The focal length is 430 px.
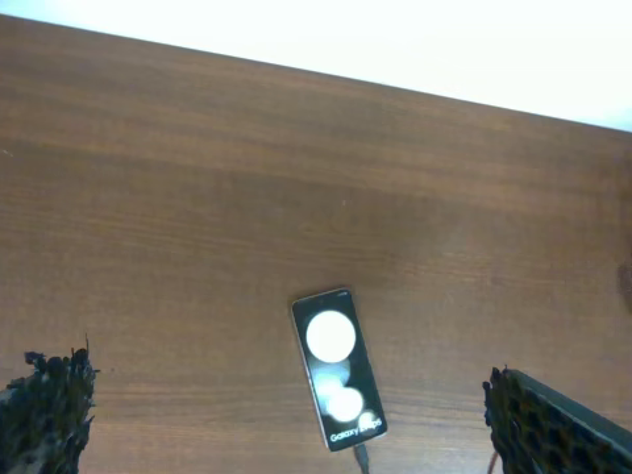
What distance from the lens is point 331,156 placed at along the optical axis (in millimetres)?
529

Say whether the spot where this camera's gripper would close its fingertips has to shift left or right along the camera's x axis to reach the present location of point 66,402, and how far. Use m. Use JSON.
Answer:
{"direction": "left", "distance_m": 0.045}

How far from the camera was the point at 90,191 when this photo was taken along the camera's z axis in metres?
0.45

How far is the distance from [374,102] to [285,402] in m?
0.38

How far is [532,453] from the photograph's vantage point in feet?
0.28

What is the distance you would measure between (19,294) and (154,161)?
0.19 metres

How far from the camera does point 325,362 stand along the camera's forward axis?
18.47 inches

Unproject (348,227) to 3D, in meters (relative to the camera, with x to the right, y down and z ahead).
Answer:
(0.038, -0.012, 0.515)

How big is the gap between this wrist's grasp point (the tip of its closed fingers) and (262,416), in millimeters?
388

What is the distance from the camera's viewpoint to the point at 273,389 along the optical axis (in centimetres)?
45.5

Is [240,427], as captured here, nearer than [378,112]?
Yes

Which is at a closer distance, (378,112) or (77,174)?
(77,174)

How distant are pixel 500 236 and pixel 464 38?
0.25 meters

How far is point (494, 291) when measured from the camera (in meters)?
0.54

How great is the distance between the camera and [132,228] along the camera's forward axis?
454 mm

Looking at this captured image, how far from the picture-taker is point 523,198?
584mm

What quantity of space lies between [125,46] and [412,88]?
1.197 feet

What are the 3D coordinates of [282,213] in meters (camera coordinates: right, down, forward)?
(-0.040, -0.027, 0.499)

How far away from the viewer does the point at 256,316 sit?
0.47 metres

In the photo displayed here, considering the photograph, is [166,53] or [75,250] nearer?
[75,250]

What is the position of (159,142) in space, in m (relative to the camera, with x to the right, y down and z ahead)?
(-0.178, -0.107, 0.481)

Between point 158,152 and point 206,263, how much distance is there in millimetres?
139

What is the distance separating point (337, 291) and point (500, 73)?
337mm

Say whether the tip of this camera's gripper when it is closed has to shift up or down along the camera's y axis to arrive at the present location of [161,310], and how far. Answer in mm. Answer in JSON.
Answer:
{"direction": "down", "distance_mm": 43}

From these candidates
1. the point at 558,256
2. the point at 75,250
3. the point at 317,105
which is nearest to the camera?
the point at 75,250

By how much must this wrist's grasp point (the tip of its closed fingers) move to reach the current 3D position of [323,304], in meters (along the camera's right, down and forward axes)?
(0.013, 0.042, 0.387)

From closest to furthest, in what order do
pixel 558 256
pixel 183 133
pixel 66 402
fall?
pixel 66 402 < pixel 183 133 < pixel 558 256
